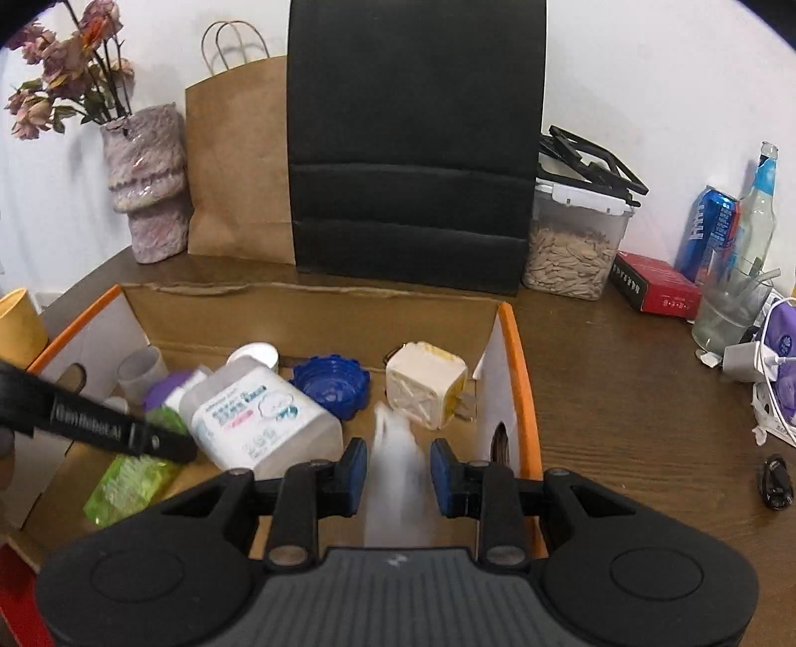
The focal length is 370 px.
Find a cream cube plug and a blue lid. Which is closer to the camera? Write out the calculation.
Cream cube plug: at (426, 385), depth ≈ 21.4 cm
Blue lid: at (330, 385), depth ≈ 23.9 cm
Compare the depths: 21.4 < 23.9
Closer: cream cube plug
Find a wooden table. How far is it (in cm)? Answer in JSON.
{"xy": [621, 398], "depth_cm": 25.9}
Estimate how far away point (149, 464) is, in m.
0.172
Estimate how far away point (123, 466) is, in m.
0.165
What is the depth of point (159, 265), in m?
0.460
